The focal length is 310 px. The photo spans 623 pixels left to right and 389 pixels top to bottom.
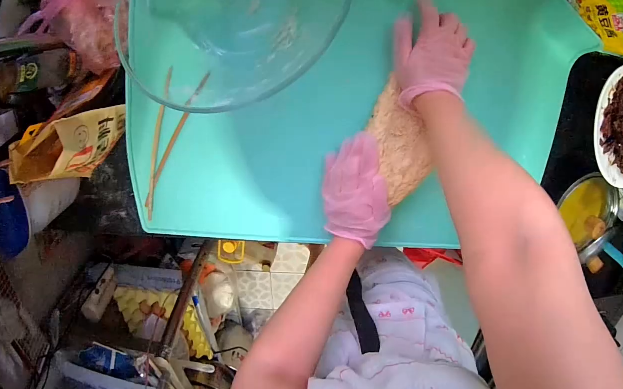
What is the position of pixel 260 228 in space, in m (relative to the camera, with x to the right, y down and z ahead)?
(-0.079, 0.051, 0.471)

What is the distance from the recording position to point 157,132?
1.381ft

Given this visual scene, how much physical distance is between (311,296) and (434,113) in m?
0.264

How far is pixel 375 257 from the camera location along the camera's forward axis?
0.662 meters

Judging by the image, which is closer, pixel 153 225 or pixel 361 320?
pixel 361 320

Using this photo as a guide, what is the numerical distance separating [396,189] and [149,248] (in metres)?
0.920

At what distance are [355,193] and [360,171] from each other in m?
0.030

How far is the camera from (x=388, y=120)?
0.387 meters

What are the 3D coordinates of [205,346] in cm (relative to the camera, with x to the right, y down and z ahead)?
(-37.5, 47.7, 88.2)

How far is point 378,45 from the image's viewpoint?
14.69 inches

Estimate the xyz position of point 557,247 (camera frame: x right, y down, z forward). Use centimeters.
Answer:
(17.9, 3.6, 17.1)

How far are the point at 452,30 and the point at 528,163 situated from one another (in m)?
0.259

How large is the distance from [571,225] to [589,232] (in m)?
0.040

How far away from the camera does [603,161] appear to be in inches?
12.67

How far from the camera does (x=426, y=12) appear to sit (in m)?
0.323

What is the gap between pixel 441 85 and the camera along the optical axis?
1.109 feet

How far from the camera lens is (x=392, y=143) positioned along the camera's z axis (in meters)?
0.405

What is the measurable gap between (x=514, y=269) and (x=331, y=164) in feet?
0.928

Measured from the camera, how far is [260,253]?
1141 millimetres
